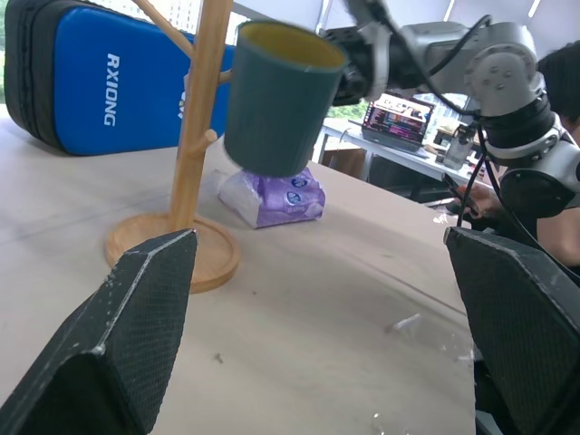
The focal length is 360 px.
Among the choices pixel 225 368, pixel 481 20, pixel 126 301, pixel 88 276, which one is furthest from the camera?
pixel 481 20

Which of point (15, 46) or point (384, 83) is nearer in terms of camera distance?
point (384, 83)

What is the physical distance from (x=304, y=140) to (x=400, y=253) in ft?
0.83

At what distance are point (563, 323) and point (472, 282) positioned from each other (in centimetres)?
2.8

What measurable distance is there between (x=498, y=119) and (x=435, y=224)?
0.31 metres

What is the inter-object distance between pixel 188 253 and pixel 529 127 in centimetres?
36.7

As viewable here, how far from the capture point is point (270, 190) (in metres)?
0.44

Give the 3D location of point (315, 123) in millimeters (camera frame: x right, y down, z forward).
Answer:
(21, -77, 291)

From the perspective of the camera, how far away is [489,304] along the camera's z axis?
7.8 cm

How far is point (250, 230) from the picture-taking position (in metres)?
0.43

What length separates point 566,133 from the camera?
354 mm

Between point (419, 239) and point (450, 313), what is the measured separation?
182 mm

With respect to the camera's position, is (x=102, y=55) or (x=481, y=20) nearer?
(x=481, y=20)

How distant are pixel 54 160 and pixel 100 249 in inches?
8.50

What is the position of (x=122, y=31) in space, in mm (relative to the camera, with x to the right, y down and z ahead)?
(-205, -231, 437)

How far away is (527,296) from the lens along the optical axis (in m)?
0.07

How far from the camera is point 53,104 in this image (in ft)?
1.39

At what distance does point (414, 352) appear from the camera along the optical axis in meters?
0.31

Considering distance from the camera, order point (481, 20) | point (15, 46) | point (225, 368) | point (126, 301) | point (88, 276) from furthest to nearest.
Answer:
point (15, 46), point (481, 20), point (88, 276), point (225, 368), point (126, 301)

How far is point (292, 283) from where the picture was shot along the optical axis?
352 mm

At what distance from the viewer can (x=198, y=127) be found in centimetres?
28.2

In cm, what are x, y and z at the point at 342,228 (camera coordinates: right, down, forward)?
(7.4, 1.5, 50.8)

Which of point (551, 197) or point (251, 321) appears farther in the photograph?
point (551, 197)
